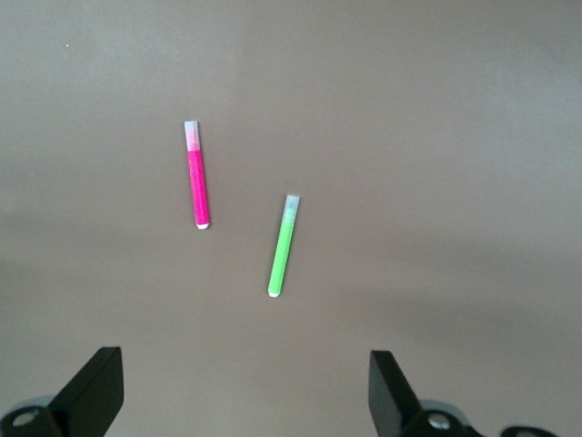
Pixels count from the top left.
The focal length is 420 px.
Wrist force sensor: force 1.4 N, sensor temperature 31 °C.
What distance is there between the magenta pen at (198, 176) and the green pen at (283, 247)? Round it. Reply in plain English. It comes to 14 centimeters.
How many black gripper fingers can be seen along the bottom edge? There are two black gripper fingers.
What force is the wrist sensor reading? 1.4 N
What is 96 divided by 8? 96 divided by 8 is 12.
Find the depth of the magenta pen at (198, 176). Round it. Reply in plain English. Its depth is about 51 centimeters.
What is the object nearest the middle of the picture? It is a bright green pen or marker with a pale, see-through cap.
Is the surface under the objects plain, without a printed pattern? Yes, it's plain.
